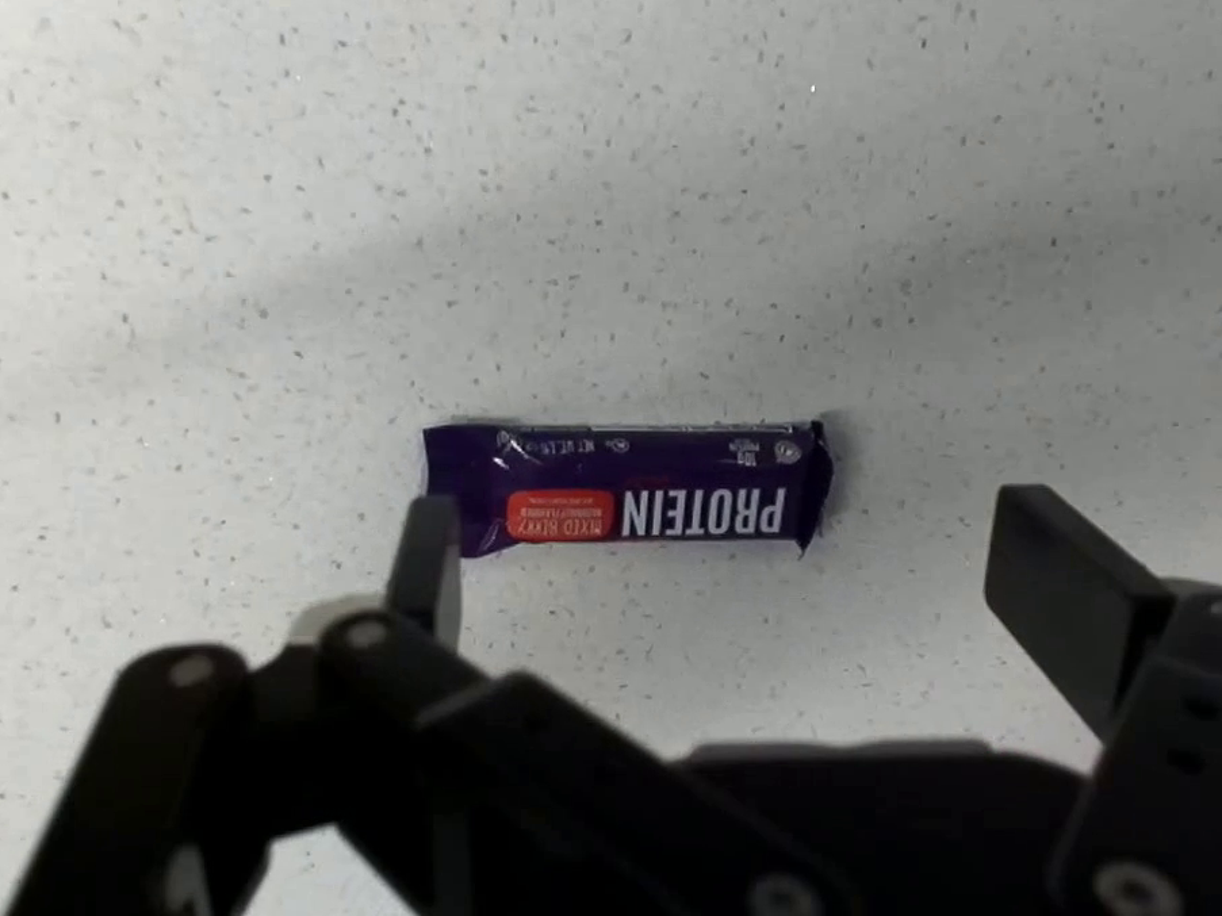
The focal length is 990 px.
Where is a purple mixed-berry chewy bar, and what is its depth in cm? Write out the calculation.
Pixel: (550, 485)
Opposite edges: (428, 490), (829, 487)
Size in the image = sqrt((829 - 428)^2 + (490 - 487)^2) = 401 px
Real size: about 13.5 cm
Distance from the camera = focal length * real size / size in the image = 990 * 13.5 / 401 = 33.3 cm
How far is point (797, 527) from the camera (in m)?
0.343
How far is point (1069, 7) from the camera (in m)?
0.307
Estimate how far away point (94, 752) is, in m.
0.092
